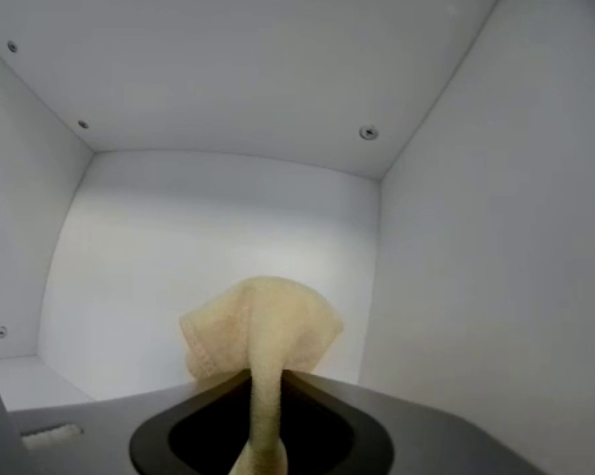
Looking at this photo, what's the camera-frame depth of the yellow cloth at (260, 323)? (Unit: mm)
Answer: 103 mm
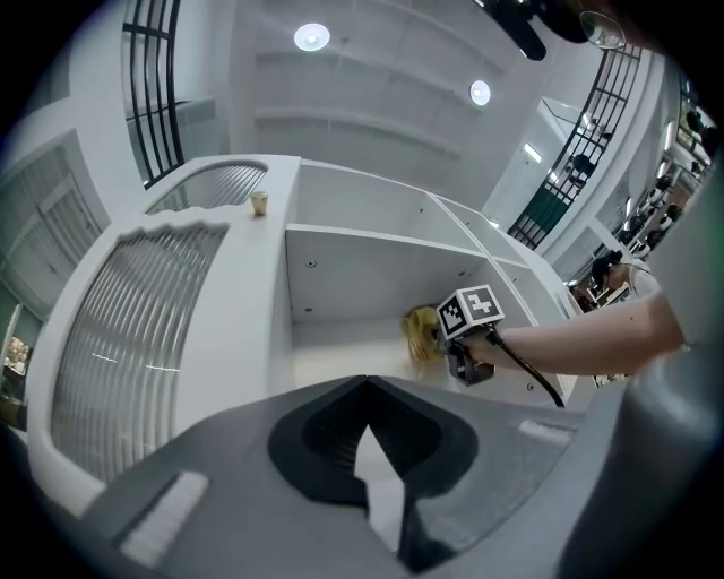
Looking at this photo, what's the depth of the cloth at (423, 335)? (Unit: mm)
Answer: 398 mm
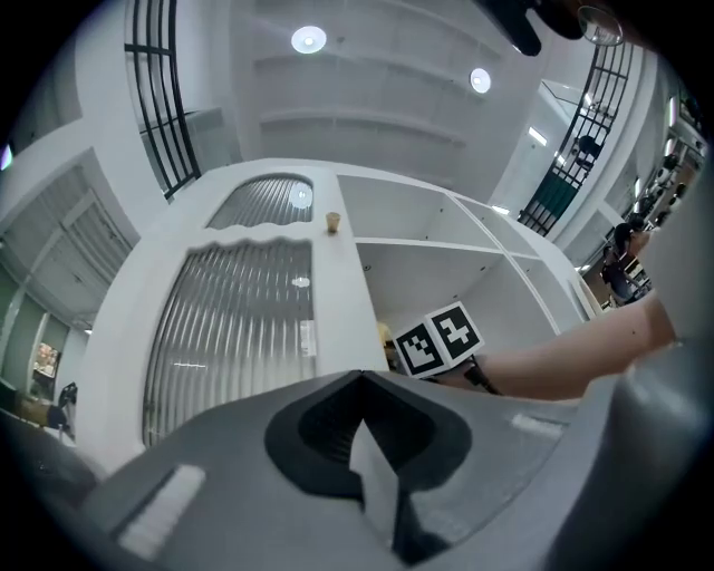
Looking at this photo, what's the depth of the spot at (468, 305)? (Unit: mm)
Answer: 465 mm
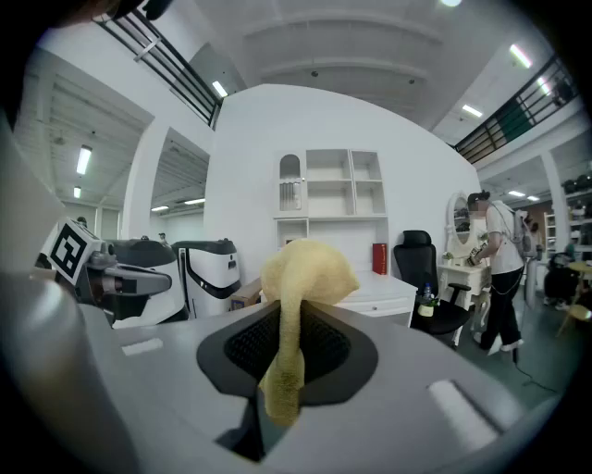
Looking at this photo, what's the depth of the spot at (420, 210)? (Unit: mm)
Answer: 1195 mm
